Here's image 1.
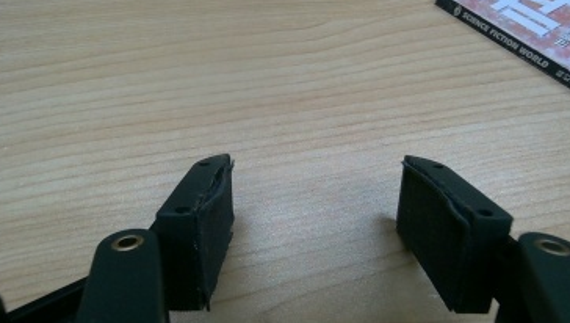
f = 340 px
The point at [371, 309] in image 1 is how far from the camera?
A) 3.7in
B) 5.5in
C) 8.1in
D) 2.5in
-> A) 3.7in
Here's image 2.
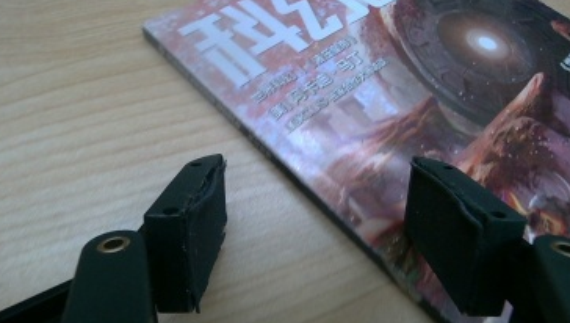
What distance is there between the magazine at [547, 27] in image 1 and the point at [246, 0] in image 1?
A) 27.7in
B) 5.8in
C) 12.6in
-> B) 5.8in
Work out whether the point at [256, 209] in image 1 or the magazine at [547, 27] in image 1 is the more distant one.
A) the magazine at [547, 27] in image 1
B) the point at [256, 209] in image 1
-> A) the magazine at [547, 27] in image 1
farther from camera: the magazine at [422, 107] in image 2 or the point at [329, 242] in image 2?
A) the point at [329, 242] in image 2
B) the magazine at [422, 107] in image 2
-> B) the magazine at [422, 107] in image 2
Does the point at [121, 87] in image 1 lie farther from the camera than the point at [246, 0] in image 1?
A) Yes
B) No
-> B) No
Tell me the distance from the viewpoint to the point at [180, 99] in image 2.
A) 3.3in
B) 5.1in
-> B) 5.1in
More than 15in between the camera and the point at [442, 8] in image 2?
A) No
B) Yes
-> A) No
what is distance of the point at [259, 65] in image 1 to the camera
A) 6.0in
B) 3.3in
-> A) 6.0in
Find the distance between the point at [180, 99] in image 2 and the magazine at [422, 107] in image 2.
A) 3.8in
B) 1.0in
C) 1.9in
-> A) 3.8in
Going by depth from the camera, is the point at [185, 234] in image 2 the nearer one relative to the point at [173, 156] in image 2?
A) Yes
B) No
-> A) Yes
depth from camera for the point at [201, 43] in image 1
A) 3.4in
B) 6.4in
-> B) 6.4in
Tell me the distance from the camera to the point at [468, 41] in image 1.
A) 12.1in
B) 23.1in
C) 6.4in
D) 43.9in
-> C) 6.4in
